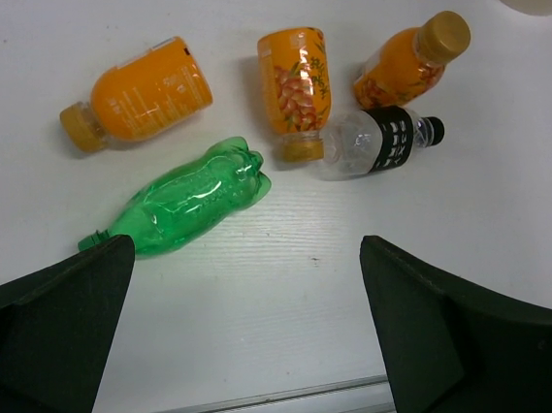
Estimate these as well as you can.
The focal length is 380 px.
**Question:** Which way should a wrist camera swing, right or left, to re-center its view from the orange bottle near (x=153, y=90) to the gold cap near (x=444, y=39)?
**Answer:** right

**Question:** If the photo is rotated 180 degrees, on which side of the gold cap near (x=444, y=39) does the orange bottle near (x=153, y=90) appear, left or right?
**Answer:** right

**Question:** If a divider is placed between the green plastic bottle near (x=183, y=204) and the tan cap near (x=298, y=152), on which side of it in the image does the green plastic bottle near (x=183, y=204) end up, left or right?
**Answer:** left

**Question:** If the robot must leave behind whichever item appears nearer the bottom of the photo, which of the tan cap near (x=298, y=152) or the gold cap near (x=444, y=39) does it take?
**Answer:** the gold cap

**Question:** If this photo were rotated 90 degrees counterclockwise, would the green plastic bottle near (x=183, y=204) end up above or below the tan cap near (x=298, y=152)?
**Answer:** below

